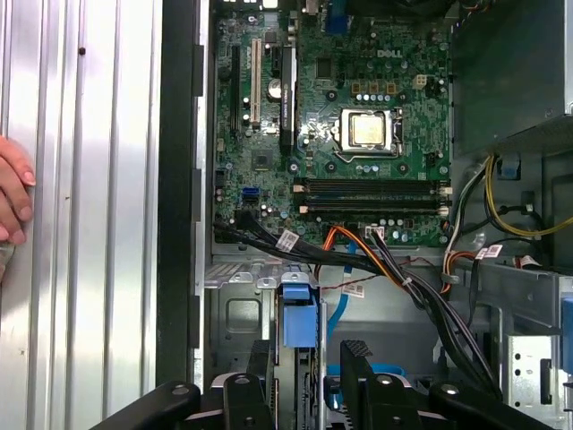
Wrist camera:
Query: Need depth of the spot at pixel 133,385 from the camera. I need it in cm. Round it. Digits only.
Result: 38
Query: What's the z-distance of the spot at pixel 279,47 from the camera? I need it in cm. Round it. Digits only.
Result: 37
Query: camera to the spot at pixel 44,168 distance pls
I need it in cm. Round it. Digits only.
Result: 38
